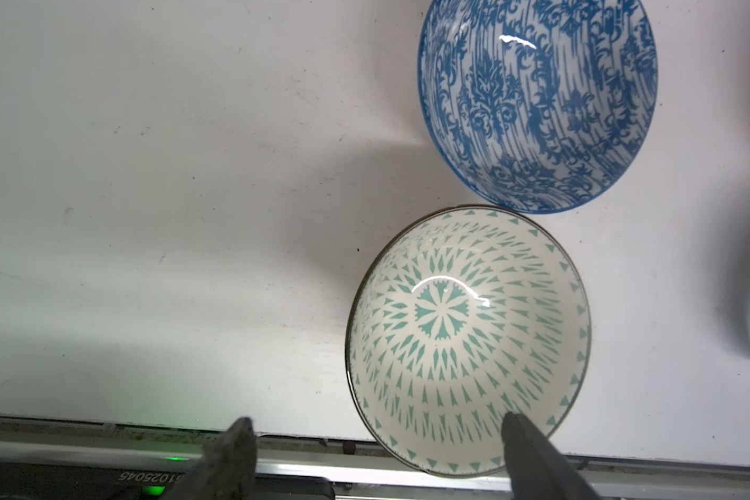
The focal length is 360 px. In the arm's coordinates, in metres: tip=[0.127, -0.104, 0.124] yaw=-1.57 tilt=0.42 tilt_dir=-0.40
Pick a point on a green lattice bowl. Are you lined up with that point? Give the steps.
Green lattice bowl: at (470, 339)
Spot straight below the gripper: (361, 340)
Gap right in the image ≈ 0.071 m
Gap up in the image ≈ -0.023 m
Image right, in the arm's axes = (cos(yaw), sin(yaw)) = (cos(-1.57), sin(-1.57)) = (0.001, -1.000)
Image up, in the arm's axes = (-sin(yaw), cos(yaw)) = (1.000, 0.001)
Move = gap right · image right + gap up · image up = 0.071 · (0.001, -1.000) + (-0.023) · (1.000, 0.001) = (-0.023, -0.071) m
New position = tip + move = (0.127, -0.104) + (-0.023, -0.071) = (0.104, -0.175) m
Length of the move = √((-0.023)² + (-0.071)²) = 0.075 m
Lined up (within 0.02 m)? 0.075 ≥ 0.02, so no
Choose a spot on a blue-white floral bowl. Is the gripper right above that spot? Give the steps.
Blue-white floral bowl: at (536, 45)
Spot straight below the gripper: (361, 340)
Gap right in the image ≈ 0.104 m
Gap up in the image ≈ 0.139 m
Image right, in the arm's axes = (cos(yaw), sin(yaw)) = (cos(-1.57), sin(-1.57)) = (0.001, -1.000)
Image up, in the arm's axes = (-sin(yaw), cos(yaw)) = (1.000, 0.001)
Move = gap right · image right + gap up · image up = 0.104 · (0.001, -1.000) + 0.139 · (1.000, 0.001) = (0.139, -0.104) m
New position = tip + move = (0.127, -0.104) + (0.139, -0.104) = (0.266, -0.208) m
Length of the move = √(0.139² + (-0.104)²) = 0.174 m
Lined up (within 0.02 m)? 0.174 ≥ 0.02, so no
